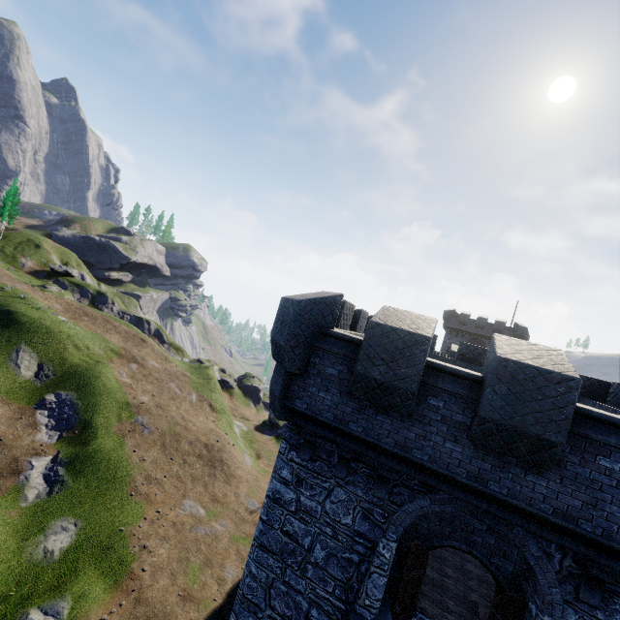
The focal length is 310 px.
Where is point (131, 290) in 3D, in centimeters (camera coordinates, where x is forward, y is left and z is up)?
(7569, 4364, 485)

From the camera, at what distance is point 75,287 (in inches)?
2045

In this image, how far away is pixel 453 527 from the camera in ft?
25.5

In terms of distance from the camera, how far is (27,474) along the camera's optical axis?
22141 mm

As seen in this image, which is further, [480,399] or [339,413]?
[339,413]

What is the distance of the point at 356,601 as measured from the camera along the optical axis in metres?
7.29

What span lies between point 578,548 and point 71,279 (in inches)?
2605

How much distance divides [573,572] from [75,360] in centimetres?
4007

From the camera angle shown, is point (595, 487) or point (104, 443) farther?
point (104, 443)

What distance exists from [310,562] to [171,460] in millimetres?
23588

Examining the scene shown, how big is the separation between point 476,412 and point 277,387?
461 cm

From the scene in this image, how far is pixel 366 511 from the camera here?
7465mm

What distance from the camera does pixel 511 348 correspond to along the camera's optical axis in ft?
20.9

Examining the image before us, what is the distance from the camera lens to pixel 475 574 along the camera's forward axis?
36.0 ft

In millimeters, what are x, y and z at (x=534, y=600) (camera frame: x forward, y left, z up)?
(6453, -4668, -6040)

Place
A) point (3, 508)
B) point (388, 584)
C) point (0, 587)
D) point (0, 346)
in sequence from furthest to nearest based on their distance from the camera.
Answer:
1. point (0, 346)
2. point (3, 508)
3. point (0, 587)
4. point (388, 584)

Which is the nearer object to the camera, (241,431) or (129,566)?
(129,566)

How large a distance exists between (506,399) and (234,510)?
84.8 ft

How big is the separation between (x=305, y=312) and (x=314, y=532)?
5593 mm

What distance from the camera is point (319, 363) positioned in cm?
783

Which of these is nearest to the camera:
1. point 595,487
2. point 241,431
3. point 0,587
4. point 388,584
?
point 595,487

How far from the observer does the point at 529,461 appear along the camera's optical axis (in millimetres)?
5773

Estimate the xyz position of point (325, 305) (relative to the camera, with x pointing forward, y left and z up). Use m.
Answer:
(7.93, -0.41, 0.11)
